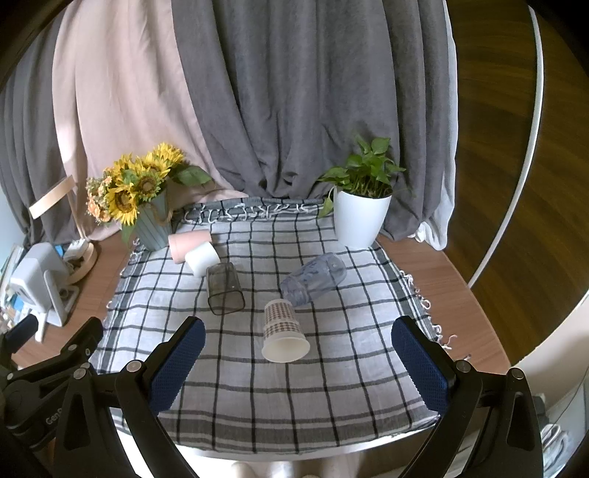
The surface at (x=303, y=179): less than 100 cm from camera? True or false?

True

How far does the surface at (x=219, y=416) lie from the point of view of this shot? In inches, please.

10

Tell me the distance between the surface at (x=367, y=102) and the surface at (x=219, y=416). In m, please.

0.68

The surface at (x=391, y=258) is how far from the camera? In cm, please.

55

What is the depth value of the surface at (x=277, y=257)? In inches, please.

21

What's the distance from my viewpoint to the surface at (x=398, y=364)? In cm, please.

33

